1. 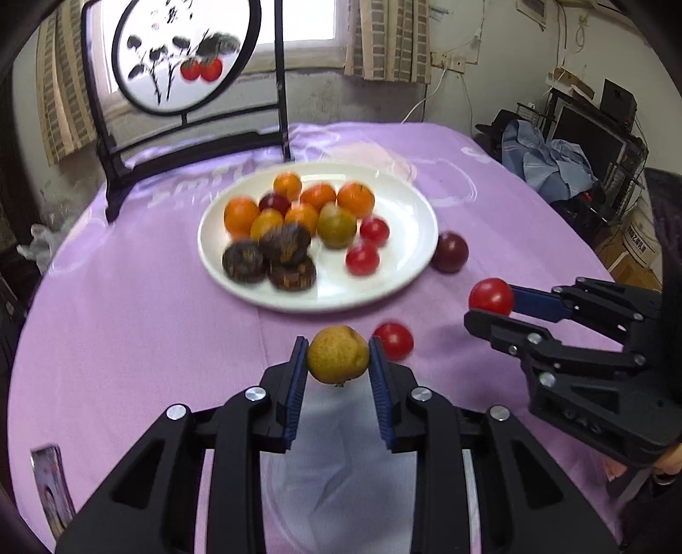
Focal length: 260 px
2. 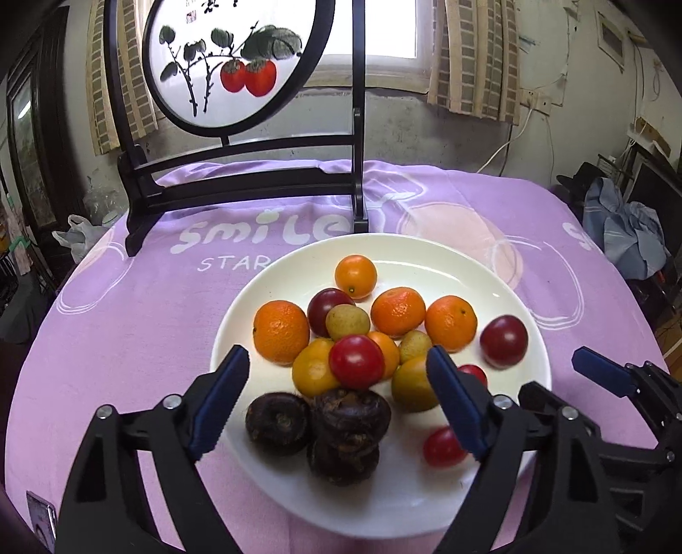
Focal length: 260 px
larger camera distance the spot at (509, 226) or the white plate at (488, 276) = the spot at (509, 226)
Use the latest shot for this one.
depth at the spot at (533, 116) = 0.677 m
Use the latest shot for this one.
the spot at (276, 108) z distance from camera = 0.235 m
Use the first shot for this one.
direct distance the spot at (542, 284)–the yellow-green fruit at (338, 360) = 0.282 m
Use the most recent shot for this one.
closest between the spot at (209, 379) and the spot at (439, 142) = the spot at (209, 379)
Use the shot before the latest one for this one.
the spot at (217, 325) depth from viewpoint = 0.212 m
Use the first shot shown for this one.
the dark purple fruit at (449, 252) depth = 0.239 m
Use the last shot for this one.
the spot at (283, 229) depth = 0.315 m
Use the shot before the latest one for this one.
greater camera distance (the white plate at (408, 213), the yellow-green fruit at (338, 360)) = the white plate
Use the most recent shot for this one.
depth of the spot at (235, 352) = 0.103 m
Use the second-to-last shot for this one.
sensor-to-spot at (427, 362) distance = 0.195 m
